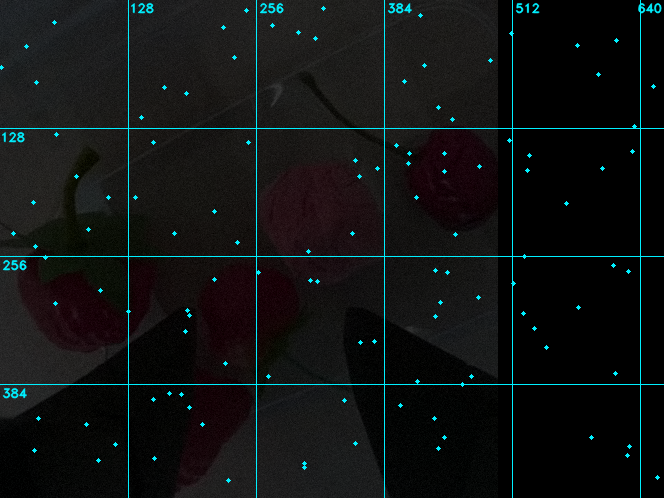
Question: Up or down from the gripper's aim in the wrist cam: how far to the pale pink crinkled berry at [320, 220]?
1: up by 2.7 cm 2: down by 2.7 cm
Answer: 1: up by 2.7 cm

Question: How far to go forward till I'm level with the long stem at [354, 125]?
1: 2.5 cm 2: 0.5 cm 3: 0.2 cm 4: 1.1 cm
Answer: 1: 2.5 cm

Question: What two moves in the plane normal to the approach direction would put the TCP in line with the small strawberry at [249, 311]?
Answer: left by 0.7 cm, then up by 0.5 cm

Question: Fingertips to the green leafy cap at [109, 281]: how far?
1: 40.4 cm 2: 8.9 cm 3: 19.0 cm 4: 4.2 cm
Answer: 4: 4.2 cm

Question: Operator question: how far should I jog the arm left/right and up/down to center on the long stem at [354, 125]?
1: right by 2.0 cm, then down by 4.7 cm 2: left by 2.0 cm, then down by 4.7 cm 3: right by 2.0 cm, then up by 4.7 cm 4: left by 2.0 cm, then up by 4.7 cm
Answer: 3: right by 2.0 cm, then up by 4.7 cm

